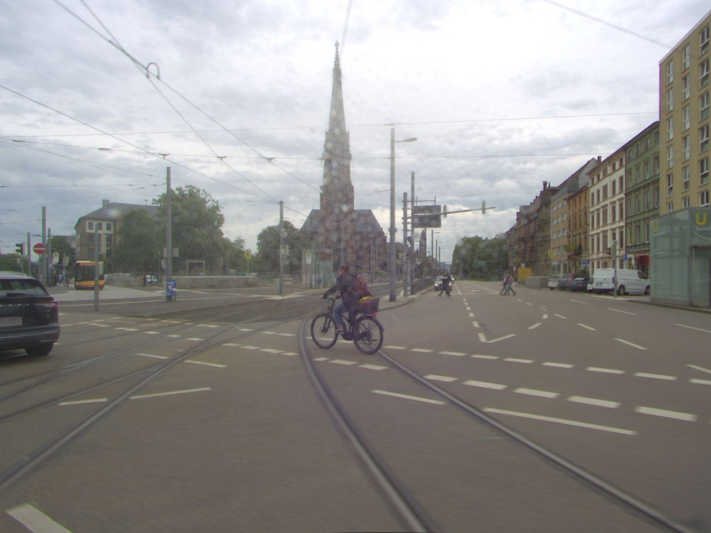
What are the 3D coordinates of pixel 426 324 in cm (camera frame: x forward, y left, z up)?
(1333, -221, -172)

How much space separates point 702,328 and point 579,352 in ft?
22.4

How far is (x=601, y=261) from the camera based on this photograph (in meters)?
60.7

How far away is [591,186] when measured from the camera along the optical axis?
216ft

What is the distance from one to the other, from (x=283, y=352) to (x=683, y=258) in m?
19.1

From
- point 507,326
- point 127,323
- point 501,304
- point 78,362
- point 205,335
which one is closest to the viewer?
point 78,362

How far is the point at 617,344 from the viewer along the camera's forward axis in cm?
886

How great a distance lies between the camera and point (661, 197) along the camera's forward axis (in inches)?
1709

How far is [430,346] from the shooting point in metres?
9.19

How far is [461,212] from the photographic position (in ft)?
97.2

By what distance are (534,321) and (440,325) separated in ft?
10.3

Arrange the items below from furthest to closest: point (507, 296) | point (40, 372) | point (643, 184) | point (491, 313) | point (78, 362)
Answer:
point (643, 184) > point (507, 296) > point (491, 313) > point (78, 362) > point (40, 372)

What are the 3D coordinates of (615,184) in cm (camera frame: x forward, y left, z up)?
(5698, -3501, 1069)

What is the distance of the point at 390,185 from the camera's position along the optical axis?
2363 centimetres

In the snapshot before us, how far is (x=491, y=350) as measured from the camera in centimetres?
846

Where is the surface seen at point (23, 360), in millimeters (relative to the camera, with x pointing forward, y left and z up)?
(8081, 5867, -1605)

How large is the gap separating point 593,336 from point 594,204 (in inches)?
2490

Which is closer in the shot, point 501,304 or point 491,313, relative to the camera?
point 491,313

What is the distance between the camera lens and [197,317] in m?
16.1

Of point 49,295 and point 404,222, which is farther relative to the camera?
point 404,222

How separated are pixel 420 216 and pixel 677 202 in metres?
28.4

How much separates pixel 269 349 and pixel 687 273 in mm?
19011
